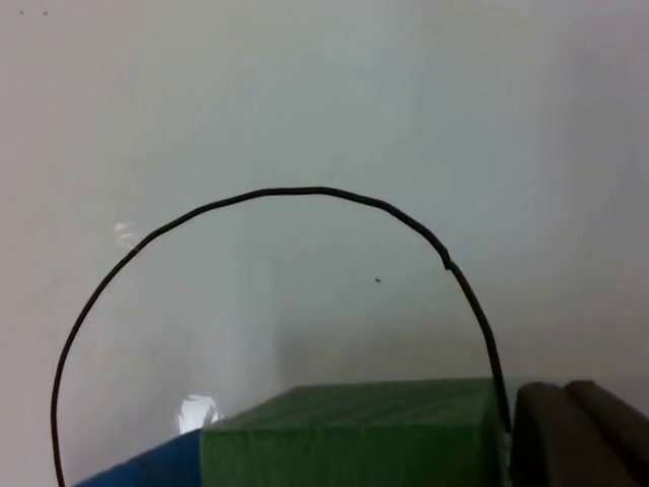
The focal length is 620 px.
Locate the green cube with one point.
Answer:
(350, 431)

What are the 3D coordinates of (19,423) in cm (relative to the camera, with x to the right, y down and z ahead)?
(-9.2, 4.9, 19.0)

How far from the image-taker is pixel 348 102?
16.2 centimetres

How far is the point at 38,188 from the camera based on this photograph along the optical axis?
0.632 ft

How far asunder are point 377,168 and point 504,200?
0.032 m

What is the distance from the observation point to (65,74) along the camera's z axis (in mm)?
192

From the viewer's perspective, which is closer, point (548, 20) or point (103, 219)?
point (548, 20)

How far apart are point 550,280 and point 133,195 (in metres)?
0.117

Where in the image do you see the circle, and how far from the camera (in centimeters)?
(304, 190), 16.4 centimeters

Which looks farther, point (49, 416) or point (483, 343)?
point (49, 416)

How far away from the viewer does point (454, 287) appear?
15.0 cm

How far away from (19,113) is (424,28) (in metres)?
0.128

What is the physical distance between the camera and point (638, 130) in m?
0.139

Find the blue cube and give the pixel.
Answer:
[143,467]

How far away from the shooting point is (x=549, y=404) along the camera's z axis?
10.7 cm

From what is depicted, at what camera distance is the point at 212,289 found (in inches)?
6.78

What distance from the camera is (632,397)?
0.137 metres

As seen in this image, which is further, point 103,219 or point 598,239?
point 103,219

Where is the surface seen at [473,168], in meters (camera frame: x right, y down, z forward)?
(0.036, -0.022, 0.151)

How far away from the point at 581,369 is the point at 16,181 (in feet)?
0.561
